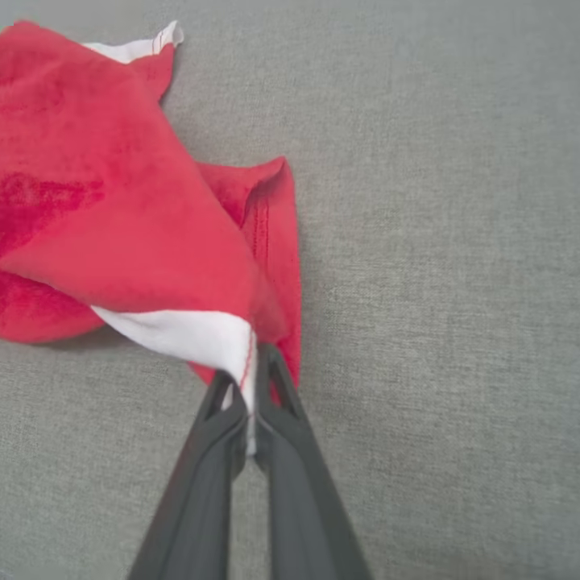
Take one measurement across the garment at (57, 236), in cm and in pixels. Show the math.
Physical size ≈ 13.7 cm
Edge pixels: (41, 341), (89, 46)
Apparent size = sqrt((89 - 41)^2 + (341 - 46)^2) = 299 px
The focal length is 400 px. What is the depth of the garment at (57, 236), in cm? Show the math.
Distance = focal length * physical size / apparent size = 400 * 13.7 / 299 = 18.3 cm
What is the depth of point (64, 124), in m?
0.179
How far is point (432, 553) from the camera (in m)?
0.121
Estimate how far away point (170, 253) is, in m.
0.131
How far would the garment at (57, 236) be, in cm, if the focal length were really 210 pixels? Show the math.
Distance = focal length * physical size / apparent size = 210 * 13.7 / 299 = 9.6 cm
